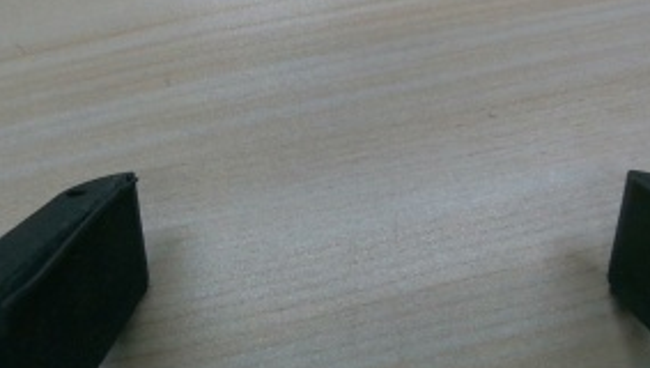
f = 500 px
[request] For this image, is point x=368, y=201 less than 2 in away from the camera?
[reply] Nope
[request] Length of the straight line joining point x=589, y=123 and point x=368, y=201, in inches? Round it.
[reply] Around 2 in
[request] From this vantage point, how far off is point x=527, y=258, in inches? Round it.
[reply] Around 4 in
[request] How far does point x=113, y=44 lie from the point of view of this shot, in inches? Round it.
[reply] Around 5 in
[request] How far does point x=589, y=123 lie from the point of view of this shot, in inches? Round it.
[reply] Around 4 in
